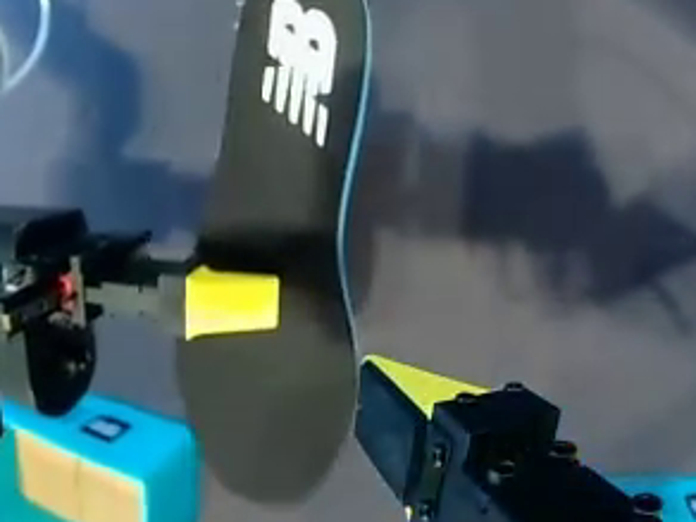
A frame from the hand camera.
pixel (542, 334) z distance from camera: 52.2cm
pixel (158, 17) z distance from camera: 53.1cm
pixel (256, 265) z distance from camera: 21.5cm
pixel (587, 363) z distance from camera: 51.7cm
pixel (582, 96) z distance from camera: 47.1cm
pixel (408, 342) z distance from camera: 55.1cm
